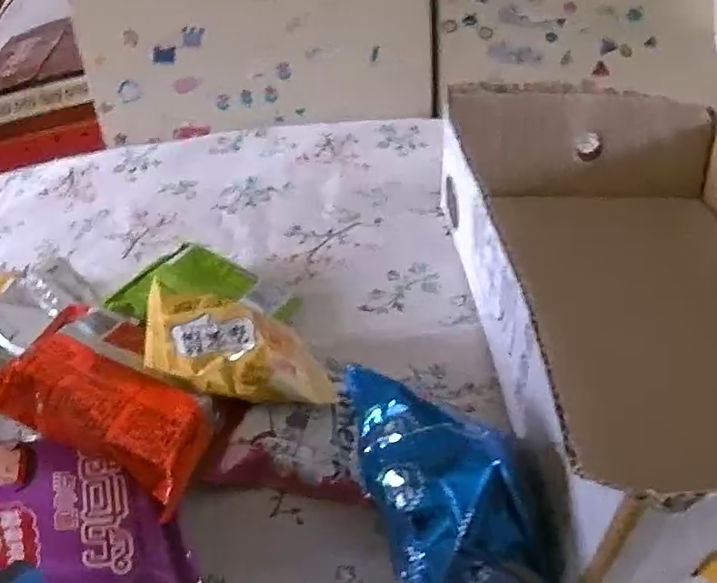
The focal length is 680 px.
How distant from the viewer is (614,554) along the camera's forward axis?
0.606 ft

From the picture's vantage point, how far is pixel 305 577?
0.802 feet

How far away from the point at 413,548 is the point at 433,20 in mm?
412

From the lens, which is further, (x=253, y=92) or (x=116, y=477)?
(x=253, y=92)

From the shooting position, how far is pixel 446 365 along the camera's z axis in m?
0.33

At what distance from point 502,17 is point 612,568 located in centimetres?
41.8

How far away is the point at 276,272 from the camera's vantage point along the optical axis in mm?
391

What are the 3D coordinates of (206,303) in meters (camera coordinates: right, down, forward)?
(-0.070, 0.005, 0.308)

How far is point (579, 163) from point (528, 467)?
0.23 metres

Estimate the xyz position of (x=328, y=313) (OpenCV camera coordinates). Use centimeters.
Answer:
(-1.6, 1.2, 36.2)

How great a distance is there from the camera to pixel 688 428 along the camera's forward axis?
29.0cm

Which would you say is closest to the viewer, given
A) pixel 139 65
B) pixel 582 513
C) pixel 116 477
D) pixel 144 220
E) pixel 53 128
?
pixel 582 513

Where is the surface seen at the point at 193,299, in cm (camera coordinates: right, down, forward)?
(-7.6, 0.3, 30.8)

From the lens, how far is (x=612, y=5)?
0.48m

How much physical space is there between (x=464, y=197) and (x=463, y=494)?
195mm

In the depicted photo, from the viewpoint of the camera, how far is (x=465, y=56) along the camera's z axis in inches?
19.81

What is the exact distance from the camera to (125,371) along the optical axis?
26.7 cm

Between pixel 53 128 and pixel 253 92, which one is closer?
pixel 253 92

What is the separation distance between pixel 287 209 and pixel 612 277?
0.684 ft

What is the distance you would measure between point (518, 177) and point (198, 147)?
24.4cm

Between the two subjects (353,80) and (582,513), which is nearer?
(582,513)

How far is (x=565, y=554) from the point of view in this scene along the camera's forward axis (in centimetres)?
21.5

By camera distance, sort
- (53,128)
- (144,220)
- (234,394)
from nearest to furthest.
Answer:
(234,394), (144,220), (53,128)
